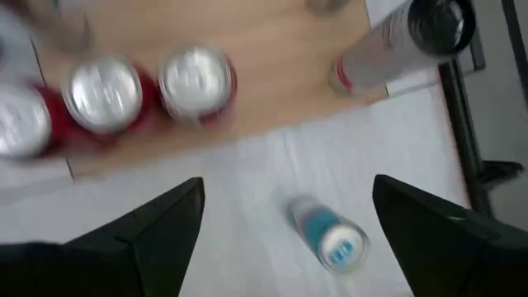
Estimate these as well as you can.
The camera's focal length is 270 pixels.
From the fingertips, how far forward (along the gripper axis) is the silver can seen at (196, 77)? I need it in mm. Around 115 millimeters to go.
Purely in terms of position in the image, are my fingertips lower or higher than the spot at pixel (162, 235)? The fingertips are higher in the image.
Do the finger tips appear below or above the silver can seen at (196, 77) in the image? The finger tips appear below the silver can seen at (196, 77) in the image.
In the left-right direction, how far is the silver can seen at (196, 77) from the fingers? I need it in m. Something like 0.061 meters left.
